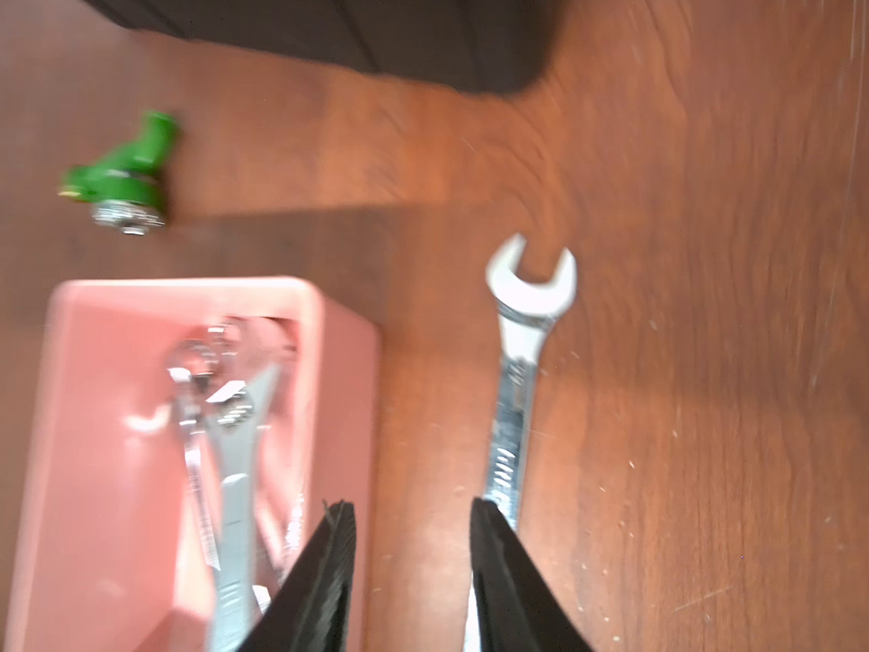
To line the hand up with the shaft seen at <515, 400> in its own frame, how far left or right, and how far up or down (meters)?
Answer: right 0.047 m, down 0.033 m
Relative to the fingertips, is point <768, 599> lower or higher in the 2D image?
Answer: lower
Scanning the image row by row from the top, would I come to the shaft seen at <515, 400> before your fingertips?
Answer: yes
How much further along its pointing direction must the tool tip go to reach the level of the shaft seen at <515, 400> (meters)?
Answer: 0.090 m
